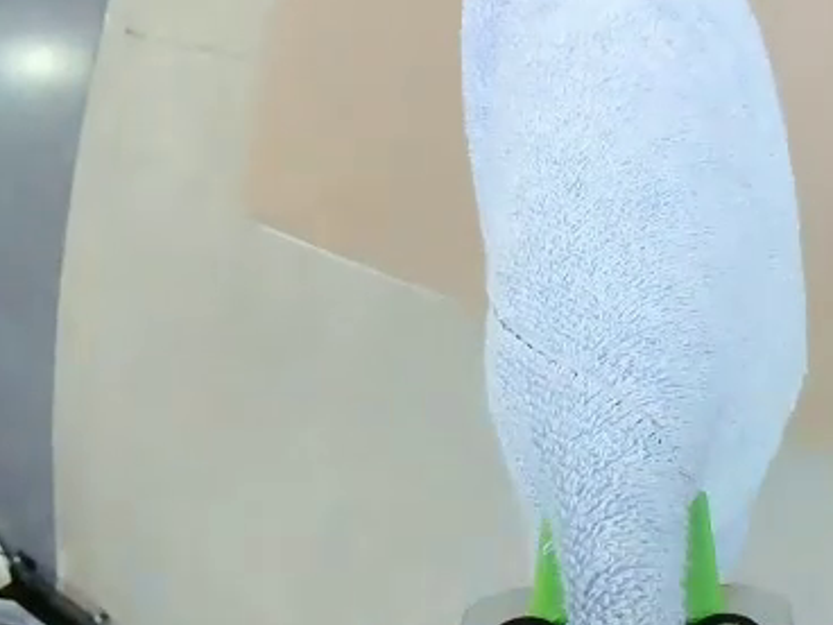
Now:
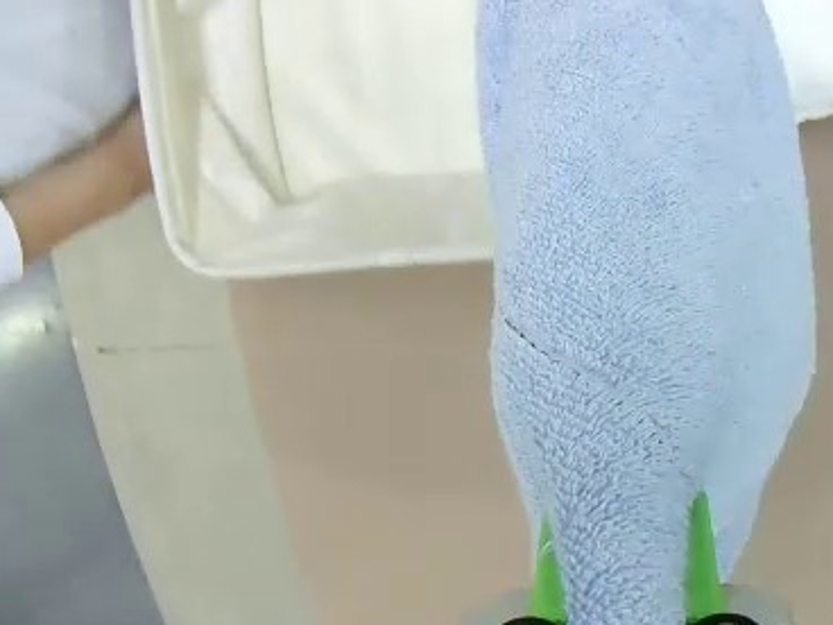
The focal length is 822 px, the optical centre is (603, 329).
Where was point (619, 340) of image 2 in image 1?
moved
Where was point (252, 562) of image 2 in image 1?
[168, 286]
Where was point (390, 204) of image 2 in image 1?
out of view
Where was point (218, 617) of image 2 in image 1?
[111, 331]
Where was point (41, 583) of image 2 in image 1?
out of view
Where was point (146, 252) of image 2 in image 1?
out of view
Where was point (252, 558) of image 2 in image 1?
[170, 281]
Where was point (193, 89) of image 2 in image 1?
out of view
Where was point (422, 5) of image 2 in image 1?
out of view
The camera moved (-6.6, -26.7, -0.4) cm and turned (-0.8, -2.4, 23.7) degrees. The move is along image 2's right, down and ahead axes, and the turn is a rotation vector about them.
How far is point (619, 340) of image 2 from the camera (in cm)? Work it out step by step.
Same point in image 1: it moved, so can't triangulate
Depth ~ 13.6 cm
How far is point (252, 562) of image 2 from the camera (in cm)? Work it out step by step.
Same point in image 1: (168, 286)
Lens distortion: too large to triangulate
Depth ~ 171.3 cm
